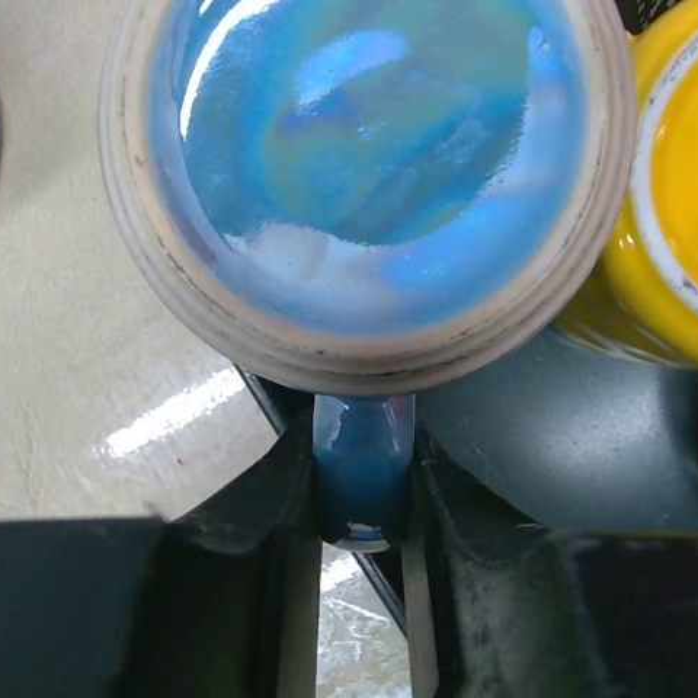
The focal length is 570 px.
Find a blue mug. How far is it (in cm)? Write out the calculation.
Location: (368, 189)
Edges: (146, 275), (586, 275)
Span in the image = 586 − 146 = 440 px
True span ≈ 6.9 cm
Distance from the camera = focal length × true span / span in the image = 570 × 6.9 / 440 = 8.9 cm
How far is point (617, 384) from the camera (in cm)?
19.8
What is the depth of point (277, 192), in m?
0.086
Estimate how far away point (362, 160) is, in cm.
8.4
